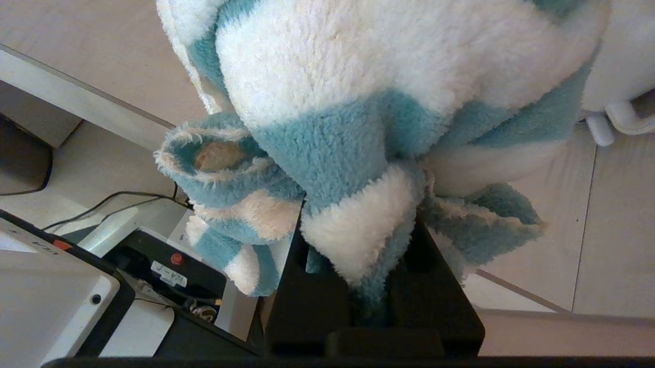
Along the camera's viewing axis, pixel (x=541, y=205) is 16 inches out.
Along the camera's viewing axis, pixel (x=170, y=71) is 15 inches out.
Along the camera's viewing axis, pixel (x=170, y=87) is 14 inches out.
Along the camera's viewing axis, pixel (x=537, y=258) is 15 inches out.
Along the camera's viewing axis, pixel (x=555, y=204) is 16 inches out.
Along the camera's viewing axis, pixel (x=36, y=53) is 14 inches out.
